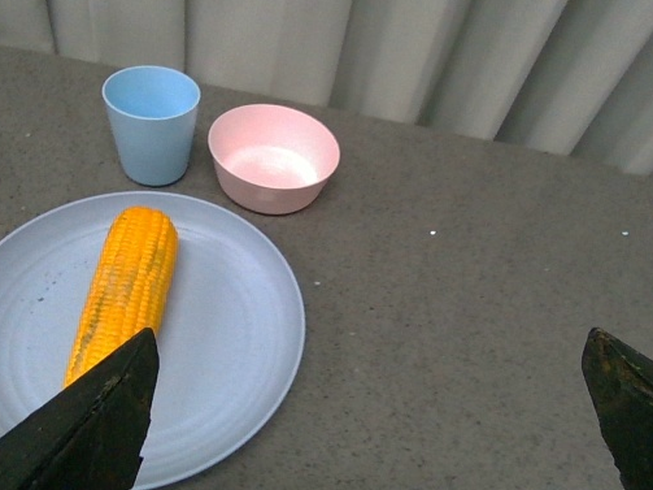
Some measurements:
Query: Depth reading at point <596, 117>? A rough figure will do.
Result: 0.65m
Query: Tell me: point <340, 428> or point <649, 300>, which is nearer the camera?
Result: point <340, 428>
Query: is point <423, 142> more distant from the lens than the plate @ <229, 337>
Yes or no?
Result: yes
